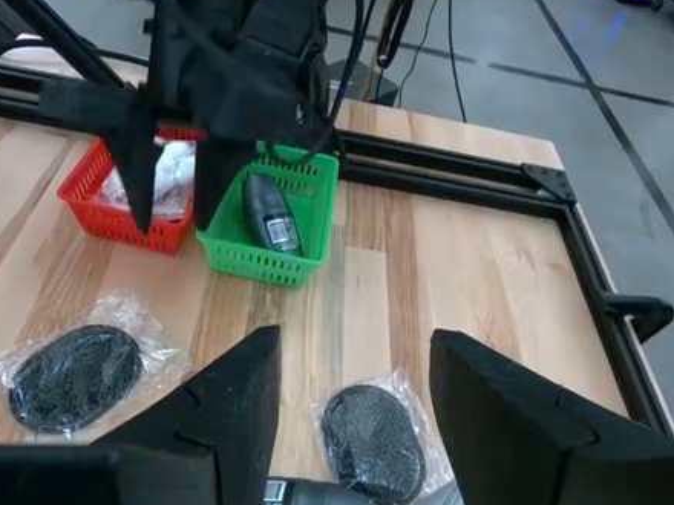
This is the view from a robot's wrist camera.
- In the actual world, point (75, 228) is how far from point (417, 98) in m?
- Straight-line distance, point (75, 228) to point (417, 98): 2.445 meters.
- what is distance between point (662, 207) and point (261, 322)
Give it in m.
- The real-world distance between point (662, 207) and point (261, 322) is approximately 2.605 meters.
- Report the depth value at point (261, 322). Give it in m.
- In this image, the depth of point (261, 322) is roughly 0.440 meters.
